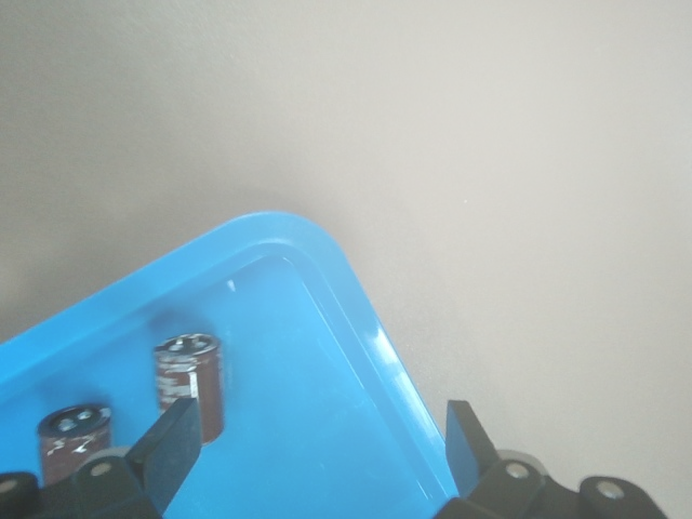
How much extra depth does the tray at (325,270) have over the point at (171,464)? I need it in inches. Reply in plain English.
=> The difference in camera distance, the tray at (325,270) minus the point at (171,464), is 2.1 inches.
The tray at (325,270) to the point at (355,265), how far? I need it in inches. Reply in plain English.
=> The point at (355,265) lies at a distance from the tray at (325,270) of about 1.5 inches.
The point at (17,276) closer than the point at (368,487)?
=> Yes
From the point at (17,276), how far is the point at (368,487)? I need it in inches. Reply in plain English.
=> The point at (17,276) and the point at (368,487) are 8.3 inches apart.
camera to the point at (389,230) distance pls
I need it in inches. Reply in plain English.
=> In this image, the depth of the point at (389,230) is roughly 8.5 inches.
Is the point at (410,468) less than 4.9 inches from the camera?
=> No
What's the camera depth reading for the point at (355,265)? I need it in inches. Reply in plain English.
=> The photo places the point at (355,265) at a depth of 8.5 inches.
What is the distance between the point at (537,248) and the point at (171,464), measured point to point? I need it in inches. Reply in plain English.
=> The point at (537,248) and the point at (171,464) are 8.0 inches apart.
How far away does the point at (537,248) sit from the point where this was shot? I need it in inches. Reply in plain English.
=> From where the picture was taken, the point at (537,248) is about 9.1 inches away.
